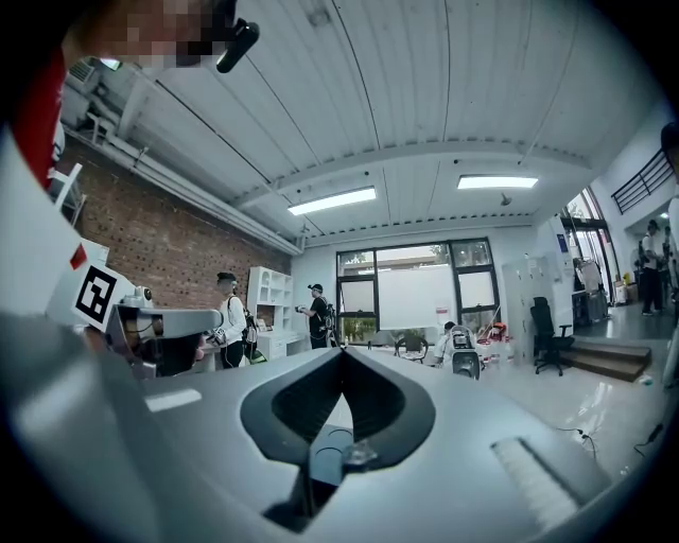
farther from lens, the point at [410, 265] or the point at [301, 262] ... The point at [301, 262].
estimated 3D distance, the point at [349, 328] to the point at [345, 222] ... 2.2 m.
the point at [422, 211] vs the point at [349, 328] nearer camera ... The point at [422, 211].
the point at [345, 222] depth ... 3.1 m.
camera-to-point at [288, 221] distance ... 2.9 m.
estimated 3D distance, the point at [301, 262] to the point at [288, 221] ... 1.1 m.
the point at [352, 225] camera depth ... 3.2 m.
